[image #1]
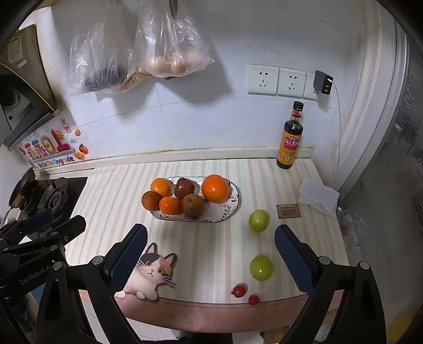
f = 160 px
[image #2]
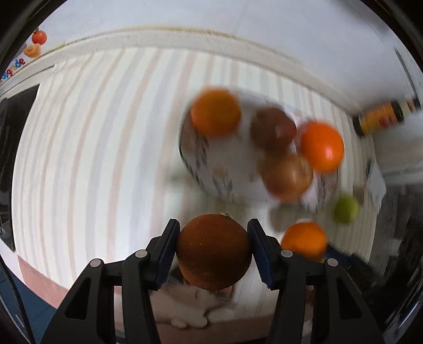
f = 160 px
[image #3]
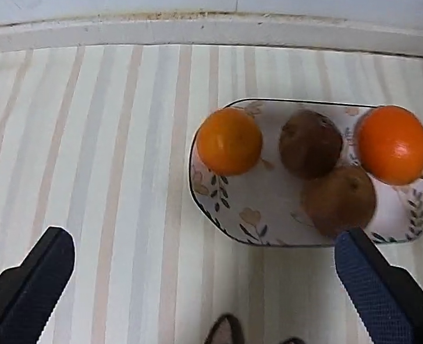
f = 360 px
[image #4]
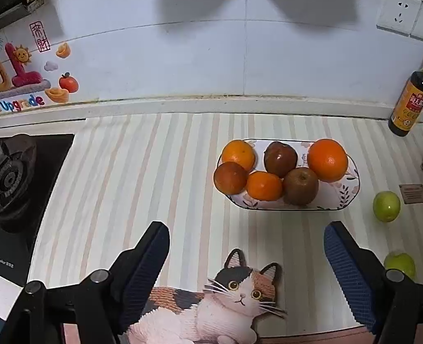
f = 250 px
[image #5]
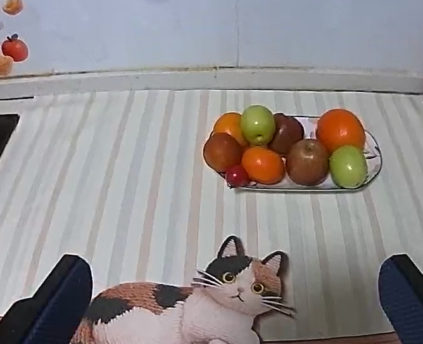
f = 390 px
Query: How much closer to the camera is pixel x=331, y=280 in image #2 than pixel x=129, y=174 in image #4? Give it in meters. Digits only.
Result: 0.467
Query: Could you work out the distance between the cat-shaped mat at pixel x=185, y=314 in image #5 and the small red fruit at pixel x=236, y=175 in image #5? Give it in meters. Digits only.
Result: 0.201
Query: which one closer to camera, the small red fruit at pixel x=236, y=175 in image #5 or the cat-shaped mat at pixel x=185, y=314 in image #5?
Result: cat-shaped mat
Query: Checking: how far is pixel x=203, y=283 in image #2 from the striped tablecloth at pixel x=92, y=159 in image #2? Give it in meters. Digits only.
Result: 0.218
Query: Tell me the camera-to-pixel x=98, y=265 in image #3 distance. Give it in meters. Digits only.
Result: 0.331
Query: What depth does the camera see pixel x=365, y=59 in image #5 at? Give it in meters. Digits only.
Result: 0.686
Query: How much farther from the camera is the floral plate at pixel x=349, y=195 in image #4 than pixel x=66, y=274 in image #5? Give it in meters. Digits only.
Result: 0.317
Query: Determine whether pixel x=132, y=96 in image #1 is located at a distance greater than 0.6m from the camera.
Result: no
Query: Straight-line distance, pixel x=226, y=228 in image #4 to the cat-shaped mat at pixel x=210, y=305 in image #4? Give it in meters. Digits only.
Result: 0.138
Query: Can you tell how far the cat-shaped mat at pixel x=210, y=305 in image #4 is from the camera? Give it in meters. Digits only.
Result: 0.361
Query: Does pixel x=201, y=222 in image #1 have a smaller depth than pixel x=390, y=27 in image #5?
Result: yes
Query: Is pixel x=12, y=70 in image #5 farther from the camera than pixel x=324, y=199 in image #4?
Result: yes
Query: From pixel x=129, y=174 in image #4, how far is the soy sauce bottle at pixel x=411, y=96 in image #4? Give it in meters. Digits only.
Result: 0.652
